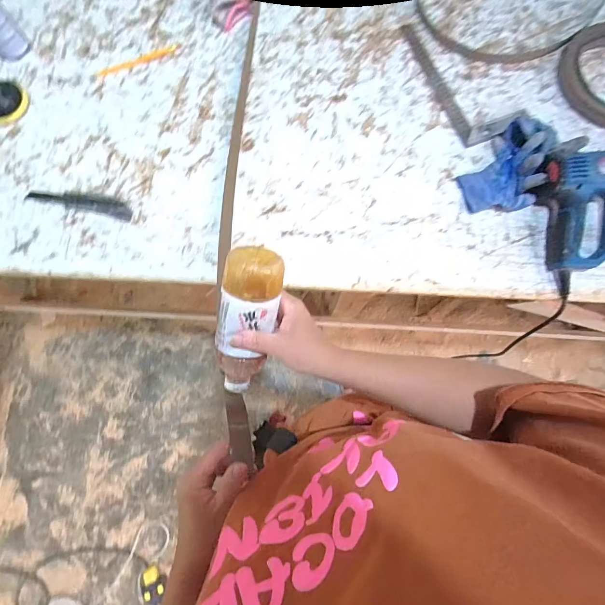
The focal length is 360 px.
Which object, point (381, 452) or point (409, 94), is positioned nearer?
point (381, 452)

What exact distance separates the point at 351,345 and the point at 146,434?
748mm

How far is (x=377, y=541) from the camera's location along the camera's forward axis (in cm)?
22.7

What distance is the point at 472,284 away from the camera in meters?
0.601

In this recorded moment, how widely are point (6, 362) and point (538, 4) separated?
70.04 inches

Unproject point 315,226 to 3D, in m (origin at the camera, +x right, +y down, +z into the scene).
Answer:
(0.022, -0.130, 0.621)

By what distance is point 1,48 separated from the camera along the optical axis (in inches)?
26.57

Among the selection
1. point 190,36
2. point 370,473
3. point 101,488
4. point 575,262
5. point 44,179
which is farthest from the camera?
point 101,488

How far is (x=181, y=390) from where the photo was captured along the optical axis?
1237 millimetres

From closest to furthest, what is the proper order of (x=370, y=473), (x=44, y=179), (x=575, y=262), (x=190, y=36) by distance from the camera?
(x=370, y=473), (x=575, y=262), (x=44, y=179), (x=190, y=36)

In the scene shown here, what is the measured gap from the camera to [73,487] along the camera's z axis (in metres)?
1.168

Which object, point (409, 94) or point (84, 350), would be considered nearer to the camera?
point (409, 94)

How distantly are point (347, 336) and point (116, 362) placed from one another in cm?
80.4

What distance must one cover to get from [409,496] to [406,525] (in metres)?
0.017

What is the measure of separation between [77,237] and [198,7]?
529mm

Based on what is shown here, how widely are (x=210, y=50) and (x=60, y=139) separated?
327mm

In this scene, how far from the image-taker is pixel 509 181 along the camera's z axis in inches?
24.10

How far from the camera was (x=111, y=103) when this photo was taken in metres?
0.673

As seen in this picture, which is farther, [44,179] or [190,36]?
[190,36]

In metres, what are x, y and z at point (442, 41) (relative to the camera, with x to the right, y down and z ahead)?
(0.273, -0.509, 0.706)

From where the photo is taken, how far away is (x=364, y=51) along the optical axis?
0.703m

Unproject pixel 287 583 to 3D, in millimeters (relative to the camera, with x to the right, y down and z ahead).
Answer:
(-10, 184, 237)

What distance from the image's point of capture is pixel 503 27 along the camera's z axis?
706mm
